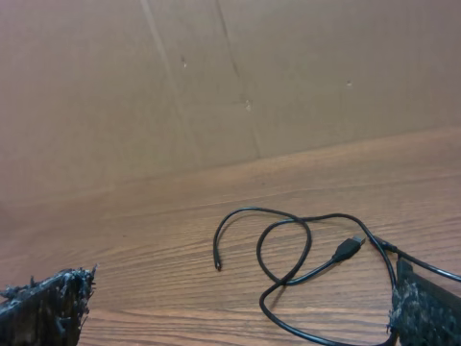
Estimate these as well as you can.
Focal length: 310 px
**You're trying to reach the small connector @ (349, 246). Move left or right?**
Right.

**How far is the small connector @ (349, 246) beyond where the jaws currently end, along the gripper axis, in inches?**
8.3 inches.

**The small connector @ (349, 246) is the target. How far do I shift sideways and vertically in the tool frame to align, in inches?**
4.6 inches right, then 5.9 inches down.

